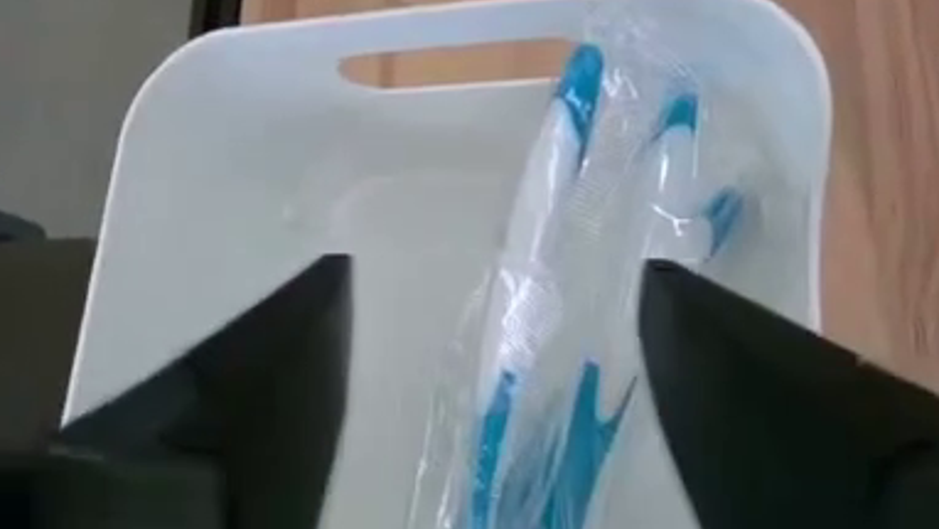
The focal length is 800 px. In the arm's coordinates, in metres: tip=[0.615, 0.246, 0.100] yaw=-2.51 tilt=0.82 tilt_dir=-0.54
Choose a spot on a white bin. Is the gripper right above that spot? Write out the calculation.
White bin: at (288, 163)
Spot straight below the gripper: (620, 372)
Gap right in the picture: about -0.073 m
Gap up in the picture: about 0.050 m
Picture right, in the arm's axes = (cos(yaw), sin(yaw)) = (cos(-2.51), sin(-2.51)) = (-0.807, -0.590)
Picture up, in the arm's axes = (-sin(yaw), cos(yaw)) = (0.590, -0.807)
Move = gap right * picture right + gap up * picture up = -0.073 * (-0.807, -0.590) + 0.050 * (0.590, -0.807) = (0.088, 0.003) m
Goal = tip + move = (0.615, 0.246) + (0.088, 0.003) = (0.703, 0.249) m
Distance to move = sqrt(0.088^2 + 0.003^2) = 0.088 m
Lined up (within 0.02 m)? 0.088 >= 0.02, so no
